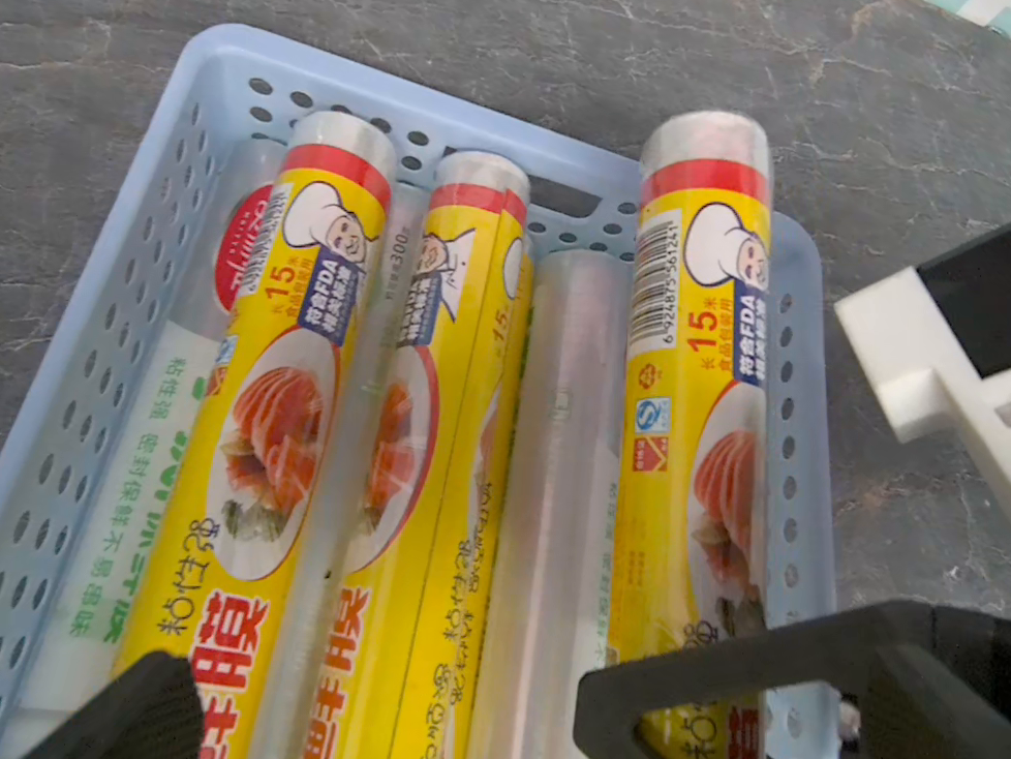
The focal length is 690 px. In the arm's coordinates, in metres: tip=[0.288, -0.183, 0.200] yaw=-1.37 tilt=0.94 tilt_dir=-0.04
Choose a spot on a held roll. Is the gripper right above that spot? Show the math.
Held roll: at (700, 302)
Spot straight below the gripper: (391, 671)
Offset right in the image ≈ 0.071 m
Offset up in the image ≈ 0.089 m
Image right, in the arm's axes = (cos(yaw), sin(yaw)) = (cos(-1.37), sin(-1.37)) = (0.199, -0.980)
Image up, in the arm's axes = (-sin(yaw), cos(yaw)) = (0.980, 0.199)
Move = offset right · image right + offset up · image up = 0.071 · (0.199, -0.980) + 0.089 · (0.980, 0.199) = (0.101, -0.052) m
Goal = tip + move = (0.288, -0.183) + (0.101, -0.052) = (0.389, -0.235) m
Distance to move = √(0.101² + (-0.052)²) = 0.114 m
Lined up (within 0.02 m)? 0.114 ≥ 0.02, so no
